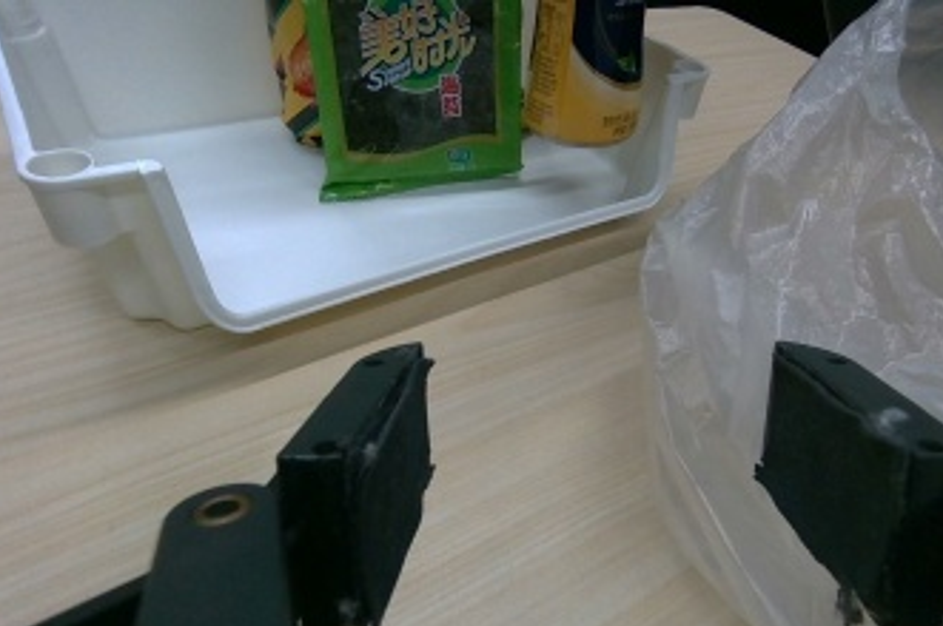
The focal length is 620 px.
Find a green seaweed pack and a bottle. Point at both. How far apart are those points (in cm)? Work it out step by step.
Green seaweed pack: at (420, 86), depth ≈ 30.8 cm
Bottle: at (588, 69), depth ≈ 28.4 cm
Difference across the image ≈ 8.2 cm
Depth difference = 30.8 − 28.4 = 2.4 cm
Total distance = √(difference across the image² + depth difference²) = √(8.2² + 2.4²) = 8.5 cm
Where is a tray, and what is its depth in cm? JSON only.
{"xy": [129, 200], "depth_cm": 19.0}
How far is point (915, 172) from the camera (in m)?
0.155
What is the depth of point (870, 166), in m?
0.160
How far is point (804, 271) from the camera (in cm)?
16.3
